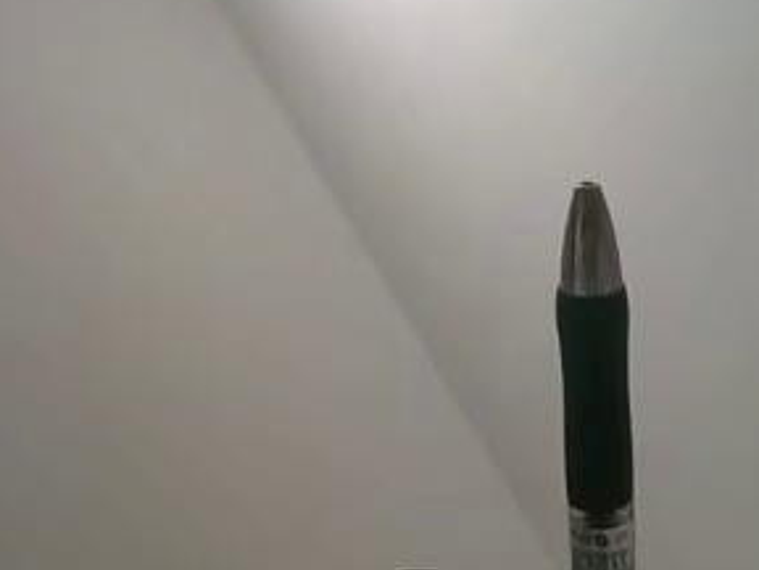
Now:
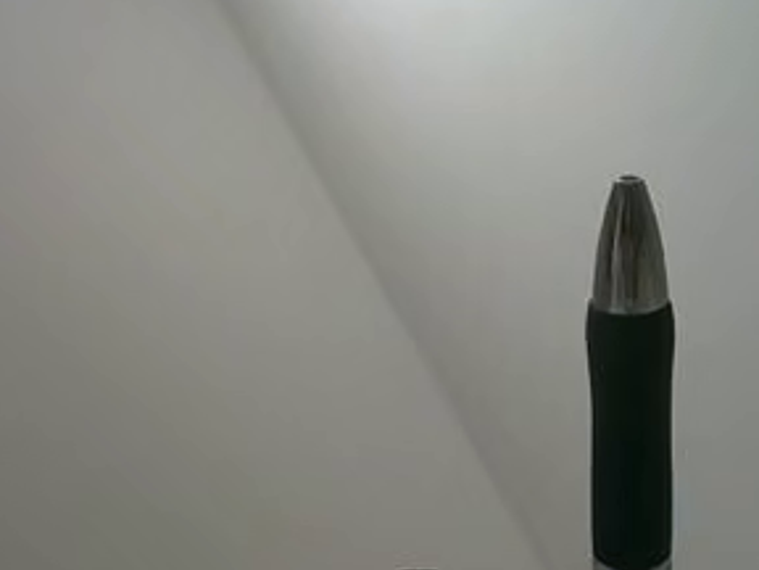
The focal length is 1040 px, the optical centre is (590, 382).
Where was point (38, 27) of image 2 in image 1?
[51, 41]
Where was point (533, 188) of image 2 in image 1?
[530, 188]
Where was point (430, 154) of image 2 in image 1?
[430, 157]
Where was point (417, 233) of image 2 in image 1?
[419, 234]
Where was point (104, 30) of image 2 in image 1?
[114, 42]
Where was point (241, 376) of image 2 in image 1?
[251, 373]
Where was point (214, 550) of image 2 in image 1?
[228, 541]
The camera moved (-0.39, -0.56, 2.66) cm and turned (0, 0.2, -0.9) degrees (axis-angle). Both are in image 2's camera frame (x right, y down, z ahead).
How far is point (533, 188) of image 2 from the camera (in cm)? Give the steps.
Same point in image 1: (530, 188)
Lens distortion: small
Corrected for the turn = (530, 188) rotated by (0, -0.2, 0.9) degrees = (529, 187)
Shift in x = 529 - 533 = -4 px, too small to triangulate
Depth by eye ≈ 71.4 cm
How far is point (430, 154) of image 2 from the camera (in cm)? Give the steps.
Same point in image 1: (430, 157)
Lens distortion: small
Corrected for the turn = (430, 157) rotated by (0, -0.2, 0.9) degrees = (430, 154)
Shift in x = 430 - 430 = 0 px, too small to triangulate
Depth by eye ≈ 80.5 cm
